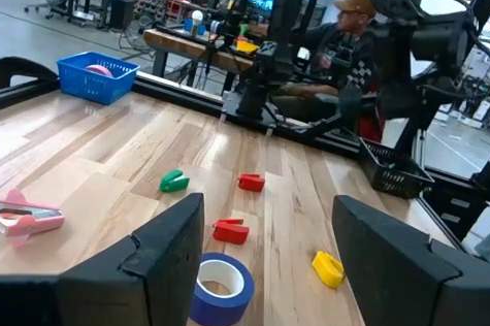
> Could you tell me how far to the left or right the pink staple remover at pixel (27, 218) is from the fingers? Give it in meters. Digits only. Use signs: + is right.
-0.207
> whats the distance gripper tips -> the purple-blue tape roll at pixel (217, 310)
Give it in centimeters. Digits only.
19.7
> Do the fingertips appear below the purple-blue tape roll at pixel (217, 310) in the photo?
no
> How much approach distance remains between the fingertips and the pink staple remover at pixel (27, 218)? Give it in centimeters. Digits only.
16.9
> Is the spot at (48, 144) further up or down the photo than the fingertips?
up
